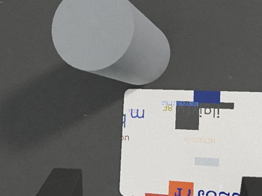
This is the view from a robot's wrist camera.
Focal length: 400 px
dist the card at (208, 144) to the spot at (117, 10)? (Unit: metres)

~0.083 m

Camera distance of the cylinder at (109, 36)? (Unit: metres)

Estimated at 0.145 m.

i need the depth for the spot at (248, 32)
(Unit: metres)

It's 0.188 m away.

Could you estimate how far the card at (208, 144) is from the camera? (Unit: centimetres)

Roughly 19.0 cm from the viewpoint.

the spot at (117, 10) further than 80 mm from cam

Yep.

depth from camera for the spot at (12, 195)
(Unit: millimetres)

222 mm, roughly.

